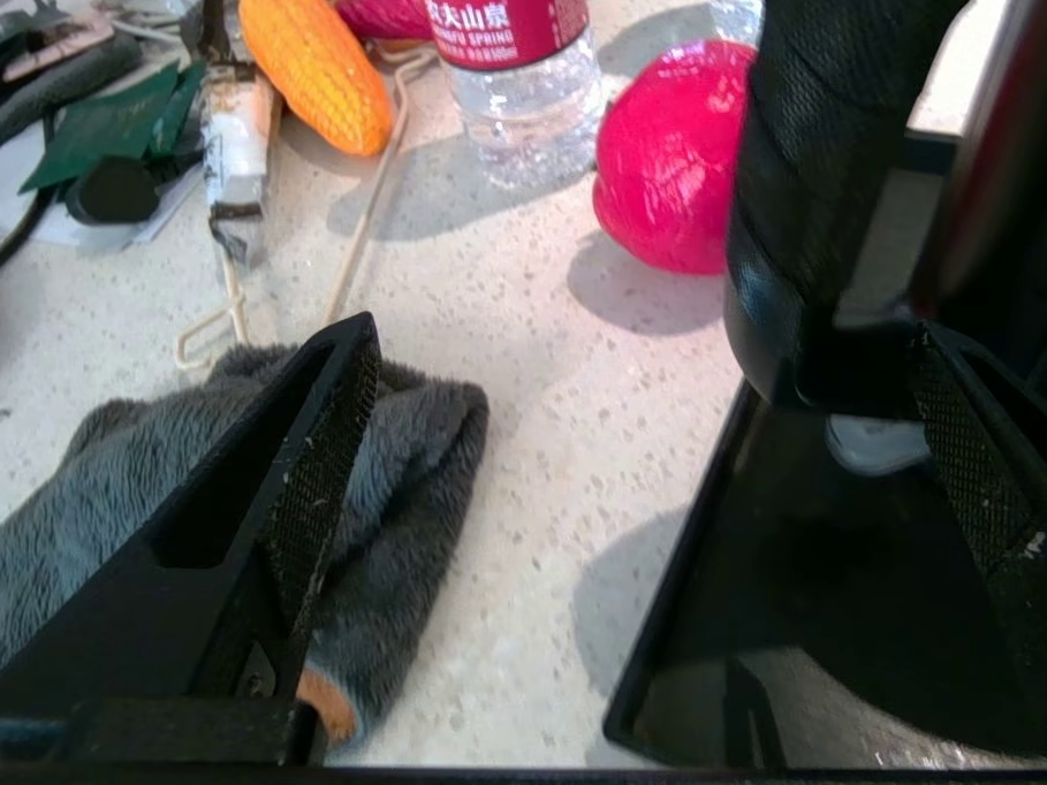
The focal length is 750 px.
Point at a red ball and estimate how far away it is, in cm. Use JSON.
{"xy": [670, 124], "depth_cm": 23.7}
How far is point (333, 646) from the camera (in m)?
0.20
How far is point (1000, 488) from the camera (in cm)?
9.9
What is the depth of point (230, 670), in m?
0.07
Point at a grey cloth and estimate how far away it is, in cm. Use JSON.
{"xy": [138, 443], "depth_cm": 21.8}
